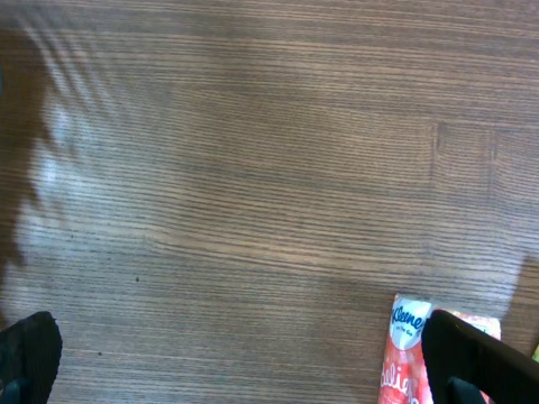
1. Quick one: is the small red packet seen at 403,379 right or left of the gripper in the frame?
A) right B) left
A)
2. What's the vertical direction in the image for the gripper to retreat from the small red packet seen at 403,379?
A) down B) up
B)
